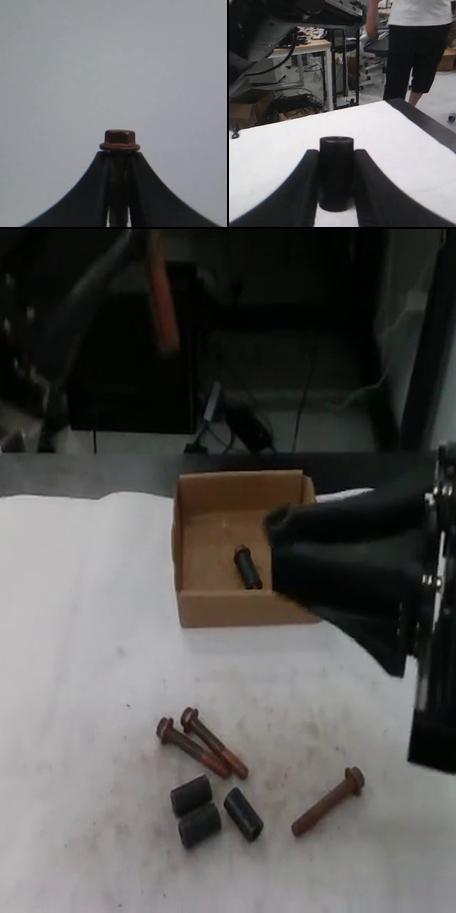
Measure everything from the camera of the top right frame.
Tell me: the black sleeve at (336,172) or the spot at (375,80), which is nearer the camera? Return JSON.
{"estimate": "black sleeve at (336,172)"}
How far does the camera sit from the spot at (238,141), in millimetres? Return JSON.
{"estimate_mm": 677}
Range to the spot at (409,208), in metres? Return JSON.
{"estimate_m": 0.071}
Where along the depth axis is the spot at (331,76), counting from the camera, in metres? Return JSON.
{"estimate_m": 2.044}
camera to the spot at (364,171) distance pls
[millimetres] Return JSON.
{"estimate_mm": 95}
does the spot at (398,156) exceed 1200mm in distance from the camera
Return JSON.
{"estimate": false}
